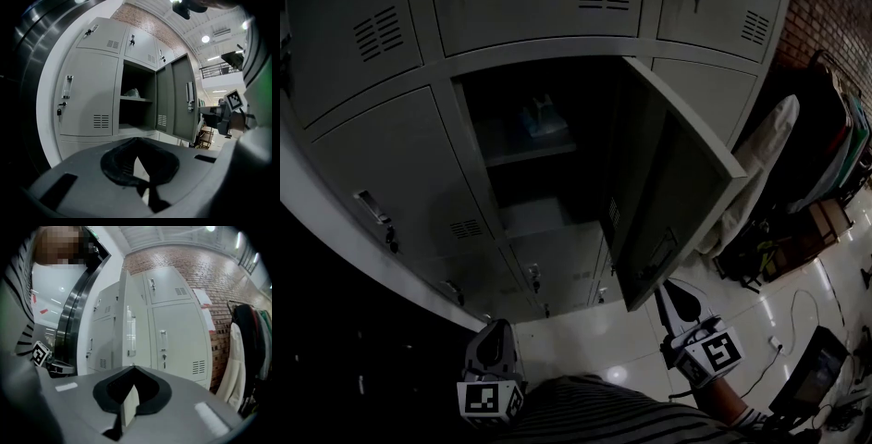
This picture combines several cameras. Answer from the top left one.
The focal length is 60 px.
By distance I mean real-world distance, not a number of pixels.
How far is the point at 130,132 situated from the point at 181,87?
36.1cm

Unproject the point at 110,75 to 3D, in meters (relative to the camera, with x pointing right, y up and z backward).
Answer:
(-0.130, 0.164, -0.284)

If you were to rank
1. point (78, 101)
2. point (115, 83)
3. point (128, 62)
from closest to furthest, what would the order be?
point (78, 101)
point (115, 83)
point (128, 62)

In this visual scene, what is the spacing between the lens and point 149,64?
398mm

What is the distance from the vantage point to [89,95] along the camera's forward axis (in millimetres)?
244

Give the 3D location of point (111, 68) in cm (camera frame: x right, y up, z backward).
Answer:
(-12.8, 20.7, -28.5)

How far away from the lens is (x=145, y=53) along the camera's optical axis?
0.385 meters

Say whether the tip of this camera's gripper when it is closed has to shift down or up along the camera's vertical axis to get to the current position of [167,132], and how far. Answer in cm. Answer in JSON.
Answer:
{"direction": "down", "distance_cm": 8.3}

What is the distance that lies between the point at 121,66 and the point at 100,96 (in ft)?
0.636

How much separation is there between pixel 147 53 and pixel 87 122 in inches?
22.65

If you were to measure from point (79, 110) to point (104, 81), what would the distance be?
175mm

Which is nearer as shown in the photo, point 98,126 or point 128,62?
point 98,126

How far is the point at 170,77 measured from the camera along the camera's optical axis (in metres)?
0.322

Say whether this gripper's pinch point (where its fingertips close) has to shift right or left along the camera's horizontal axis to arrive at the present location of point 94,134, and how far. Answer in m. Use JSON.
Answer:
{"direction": "left", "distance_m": 0.200}

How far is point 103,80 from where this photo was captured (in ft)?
0.883

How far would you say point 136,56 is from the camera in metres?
0.347

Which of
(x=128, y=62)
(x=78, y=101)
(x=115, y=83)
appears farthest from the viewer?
(x=128, y=62)

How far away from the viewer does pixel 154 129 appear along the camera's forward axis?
1.368 feet

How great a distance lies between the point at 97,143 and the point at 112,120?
0.448 ft

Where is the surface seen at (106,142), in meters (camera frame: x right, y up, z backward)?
(-0.147, -0.167, -0.276)

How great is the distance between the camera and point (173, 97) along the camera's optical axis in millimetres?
316

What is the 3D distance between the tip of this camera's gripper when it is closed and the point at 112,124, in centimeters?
22.1

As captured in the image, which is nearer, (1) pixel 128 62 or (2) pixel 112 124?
(2) pixel 112 124

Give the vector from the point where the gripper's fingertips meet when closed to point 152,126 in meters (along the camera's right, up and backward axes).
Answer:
(0.103, -0.079, -0.335)

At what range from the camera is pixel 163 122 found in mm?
377

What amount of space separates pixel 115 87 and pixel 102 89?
64 mm
